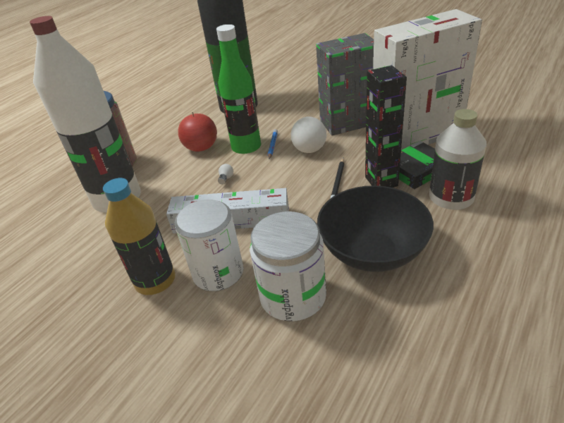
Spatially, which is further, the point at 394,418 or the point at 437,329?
the point at 437,329

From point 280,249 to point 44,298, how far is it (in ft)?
1.231

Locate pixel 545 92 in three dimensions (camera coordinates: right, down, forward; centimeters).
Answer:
(54.7, -24.8, 96.2)

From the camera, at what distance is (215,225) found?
1.896 feet

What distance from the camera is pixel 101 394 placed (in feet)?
1.770

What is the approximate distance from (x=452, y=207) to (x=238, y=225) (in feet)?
1.092

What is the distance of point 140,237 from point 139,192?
0.267m

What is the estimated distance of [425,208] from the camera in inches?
25.31

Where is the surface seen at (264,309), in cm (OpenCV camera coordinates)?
(-2.4, 12.9, 60.9)

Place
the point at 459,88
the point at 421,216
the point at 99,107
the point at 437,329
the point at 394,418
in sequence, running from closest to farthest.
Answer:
the point at 394,418 < the point at 437,329 < the point at 421,216 < the point at 99,107 < the point at 459,88

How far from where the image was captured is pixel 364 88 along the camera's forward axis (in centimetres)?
87.1

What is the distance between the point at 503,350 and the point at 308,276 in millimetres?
238

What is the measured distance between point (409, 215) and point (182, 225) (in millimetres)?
323

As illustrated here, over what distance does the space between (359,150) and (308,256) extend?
39.6 cm

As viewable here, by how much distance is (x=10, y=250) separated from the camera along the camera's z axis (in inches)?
29.53

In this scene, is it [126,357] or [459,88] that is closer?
[126,357]

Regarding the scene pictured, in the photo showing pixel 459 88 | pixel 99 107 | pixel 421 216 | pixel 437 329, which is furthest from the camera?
pixel 459 88

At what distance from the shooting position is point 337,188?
775 millimetres

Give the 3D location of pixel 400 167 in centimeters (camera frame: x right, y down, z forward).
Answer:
(19.7, -7.3, 77.2)

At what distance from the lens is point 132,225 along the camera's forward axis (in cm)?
57.1

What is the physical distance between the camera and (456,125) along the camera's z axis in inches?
25.68

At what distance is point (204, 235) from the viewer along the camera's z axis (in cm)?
57.0
